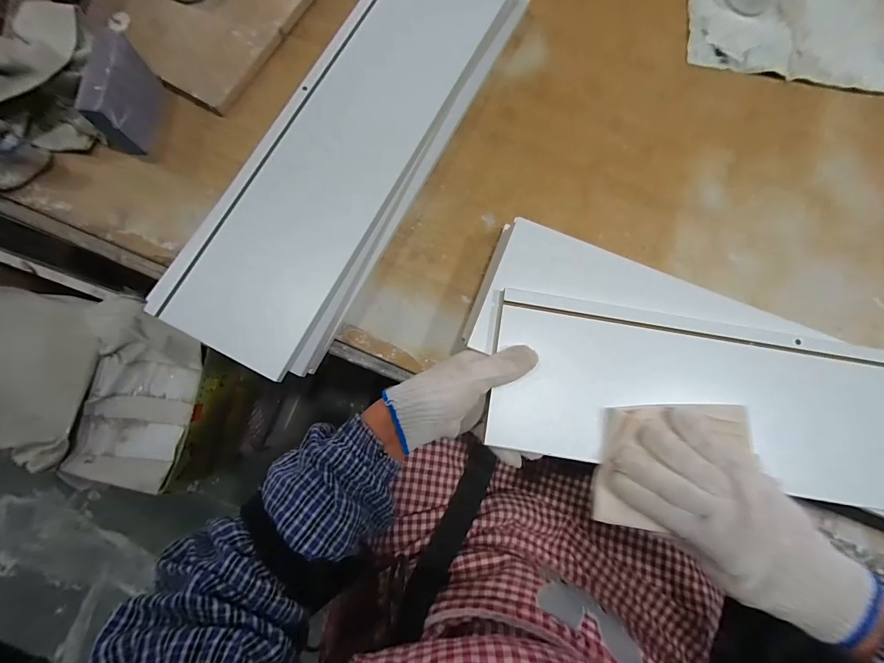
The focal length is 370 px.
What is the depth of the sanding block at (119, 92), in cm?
40.6
